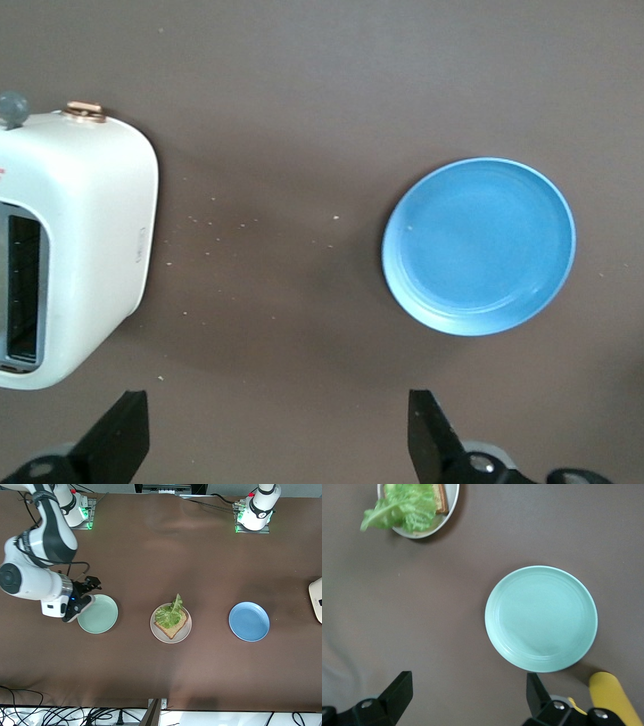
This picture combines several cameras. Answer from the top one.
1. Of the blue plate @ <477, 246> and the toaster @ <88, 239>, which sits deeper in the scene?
the blue plate
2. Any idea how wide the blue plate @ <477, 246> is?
around 19.9 centimeters
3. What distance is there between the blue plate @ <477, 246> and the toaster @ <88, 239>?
around 38.2 centimeters
